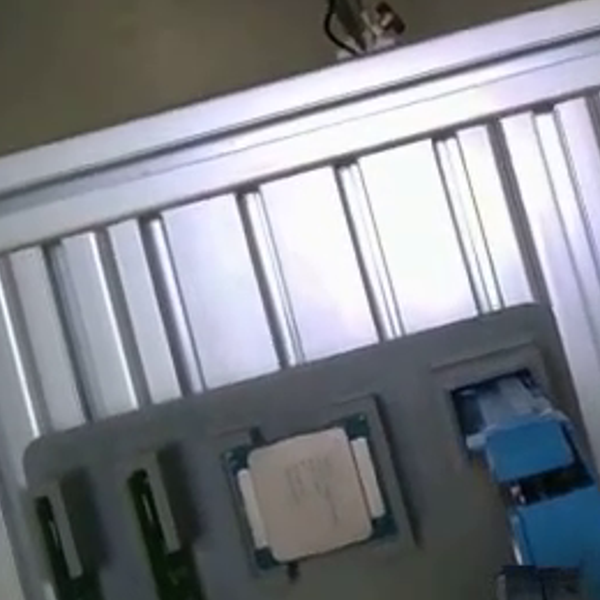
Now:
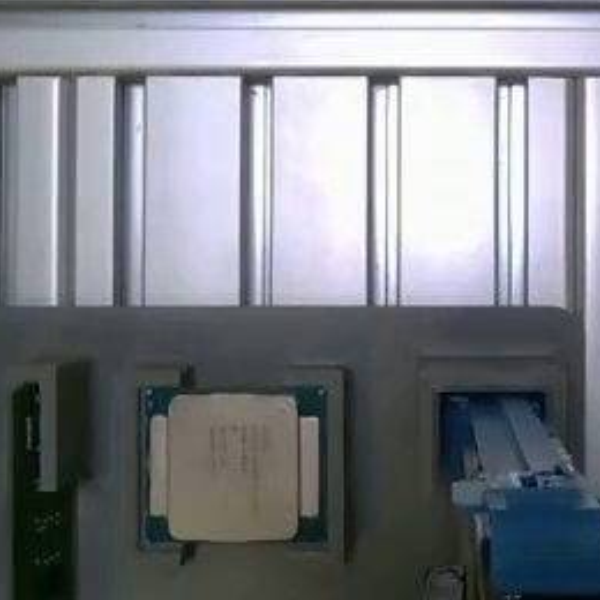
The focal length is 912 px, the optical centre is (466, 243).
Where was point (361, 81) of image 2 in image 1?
[327, 169]
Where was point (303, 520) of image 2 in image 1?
[375, 520]
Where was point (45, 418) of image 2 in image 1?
[156, 495]
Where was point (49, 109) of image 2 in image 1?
[92, 258]
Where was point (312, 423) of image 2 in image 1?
[361, 443]
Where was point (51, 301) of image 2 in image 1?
[133, 405]
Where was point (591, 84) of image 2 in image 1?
[506, 122]
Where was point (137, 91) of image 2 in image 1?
[155, 224]
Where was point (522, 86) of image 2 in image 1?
[454, 138]
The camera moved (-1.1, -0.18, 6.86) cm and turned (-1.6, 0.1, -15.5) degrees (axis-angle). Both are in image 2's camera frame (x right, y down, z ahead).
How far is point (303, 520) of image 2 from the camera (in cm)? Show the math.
Same point in image 1: (375, 520)
Lens distortion: small
Without the rotation = (375, 520) rotated by (1.6, -0.1, 15.5) degrees = (307, 459)
Parallax in y = 459 − 520 = -61 px
Pixels from centre = 459 − 243 = 216 px
Depth = (focal length × move down − pixels from centre × move ahead) / parallax = (912 × (-0.18) − 216 × 6.86) / (-61) = (-164.16 − 1481.76) / (-61) = -1645.92 / (-61) = 27.0 cm
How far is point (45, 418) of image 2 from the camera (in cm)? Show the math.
Same point in image 1: (156, 495)
Lens distortion: small
Without the rotation = (156, 495) rotated by (1.6, -0.1, 15.5) degrees = (104, 377)
Parallax in x = 104 − 45 = 59 px
Pixels from centre = 104 − 466 = -362 px
Depth = (focal length × move right − pixels from centre × move ahead) / parallax = (912 × (-1.1) − (-362) × 6.86) / 59 = (-1003.2 − (-2483.32)) / 59 = 1480.12 / 59 = 25.1 cm
